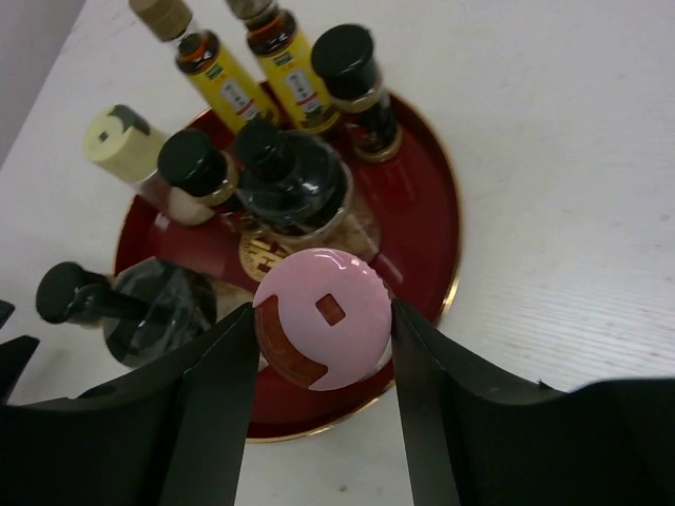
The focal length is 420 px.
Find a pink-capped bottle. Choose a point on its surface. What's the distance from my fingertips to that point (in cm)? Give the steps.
Where the fingertips would meet: pixel (325, 310), depth ≈ 14.9 cm
Pink-capped bottle: pixel (328, 328), depth ≈ 13.4 cm
Forward = object depth − fingertip depth = 13.4 − 14.9 = -1.5 cm
Right of the fingertips ≈ 0.1 cm
Down from the fingertips ≈ 0.4 cm
Total distance = √(forward² + right² + down²) = √((-1.5)² + 0.1² + 0.4²) = 1.6 cm
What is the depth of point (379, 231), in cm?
31.0
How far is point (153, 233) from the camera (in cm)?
39.2
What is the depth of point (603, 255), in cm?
26.6
